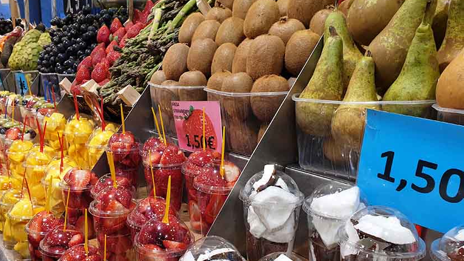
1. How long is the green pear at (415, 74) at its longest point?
138 millimeters
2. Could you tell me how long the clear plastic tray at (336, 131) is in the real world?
197 millimeters
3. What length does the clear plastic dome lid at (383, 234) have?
87 millimeters
